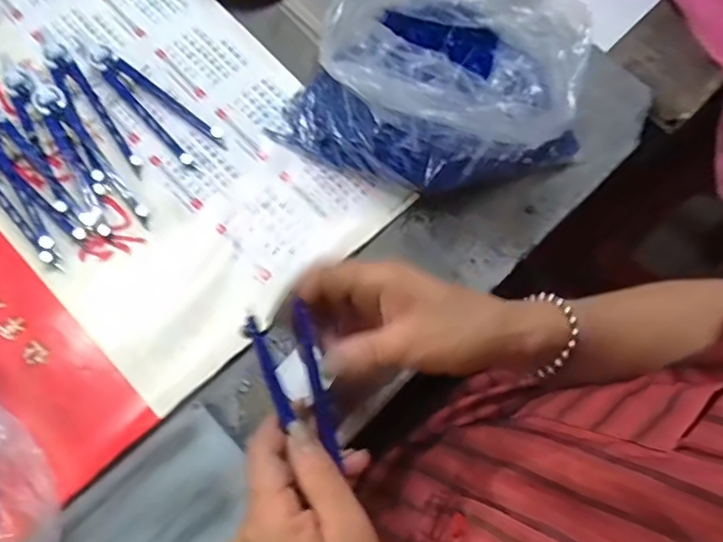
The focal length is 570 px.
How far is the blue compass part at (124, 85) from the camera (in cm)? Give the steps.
Opposite edges: (85, 44), (220, 146)
Physical span ≈ 14.4 cm
Apparent span = sqrt((220 - 85)^2 + (146 - 44)^2) = 169 px
Distance = focal length * physical span / apparent span = 570 * 14.4 / 169 = 48.6 cm
